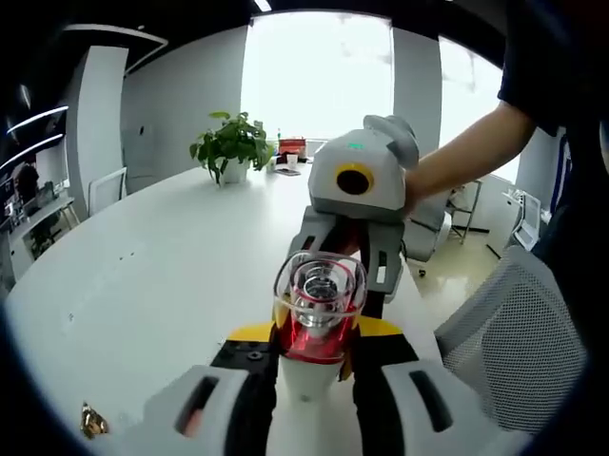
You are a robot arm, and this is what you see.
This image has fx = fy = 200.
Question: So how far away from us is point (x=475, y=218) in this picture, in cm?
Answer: 220.9 centimetres.

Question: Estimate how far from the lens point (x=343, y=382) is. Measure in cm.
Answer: 16.6 centimetres.

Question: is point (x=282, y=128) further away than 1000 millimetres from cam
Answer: Yes.

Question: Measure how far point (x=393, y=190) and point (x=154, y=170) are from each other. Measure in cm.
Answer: 340.9 centimetres.

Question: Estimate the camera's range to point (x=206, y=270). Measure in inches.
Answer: 12.7 inches.

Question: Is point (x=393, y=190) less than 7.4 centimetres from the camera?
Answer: No.

